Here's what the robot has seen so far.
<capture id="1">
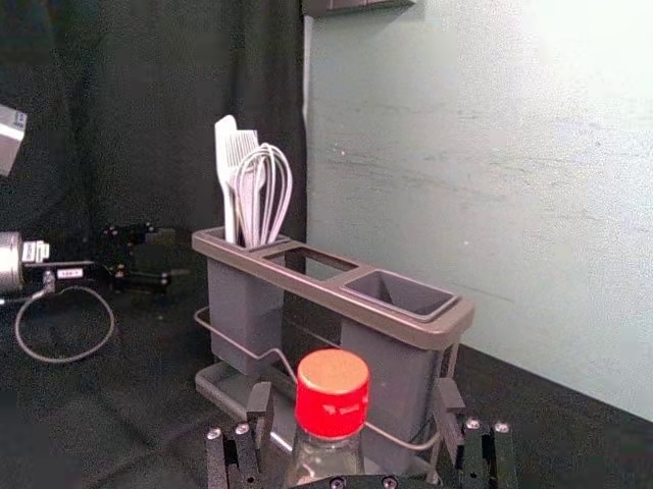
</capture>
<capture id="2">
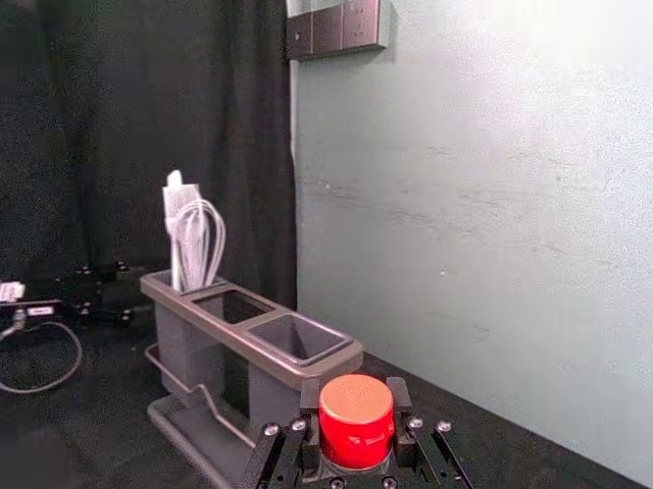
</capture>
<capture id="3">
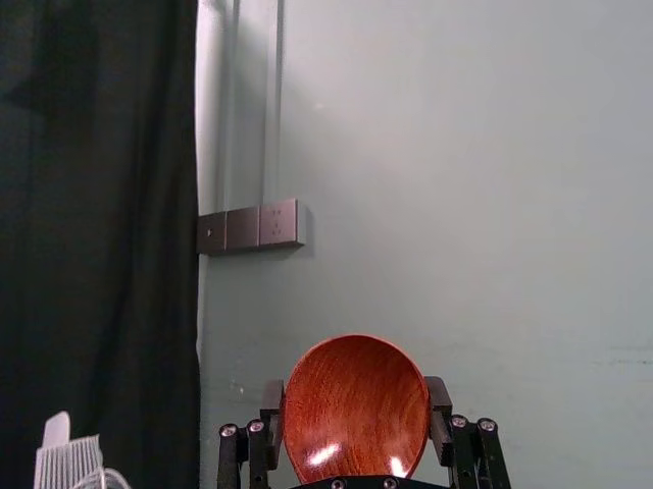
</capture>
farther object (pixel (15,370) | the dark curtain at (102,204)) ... The dark curtain at (102,204).
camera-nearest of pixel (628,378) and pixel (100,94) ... Pixel (628,378).
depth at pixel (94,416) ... 74.5 cm.
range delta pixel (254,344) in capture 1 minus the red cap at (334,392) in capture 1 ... 20.0 cm.
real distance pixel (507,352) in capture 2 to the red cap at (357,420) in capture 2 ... 69.9 cm.
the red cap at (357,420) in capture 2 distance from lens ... 12.4 cm.
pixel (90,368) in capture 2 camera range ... 50.9 cm.
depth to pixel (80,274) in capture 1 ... 40.4 cm.
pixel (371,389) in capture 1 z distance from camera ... 26.0 cm.
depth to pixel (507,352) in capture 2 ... 72.8 cm.
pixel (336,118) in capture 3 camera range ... 80.9 cm.
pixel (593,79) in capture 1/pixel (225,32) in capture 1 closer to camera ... Pixel (593,79) in capture 1.
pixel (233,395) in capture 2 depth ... 46.9 cm.
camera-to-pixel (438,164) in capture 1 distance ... 78.0 cm.
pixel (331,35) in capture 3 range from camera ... 84.4 cm.
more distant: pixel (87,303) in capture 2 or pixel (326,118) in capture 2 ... Pixel (326,118) in capture 2.
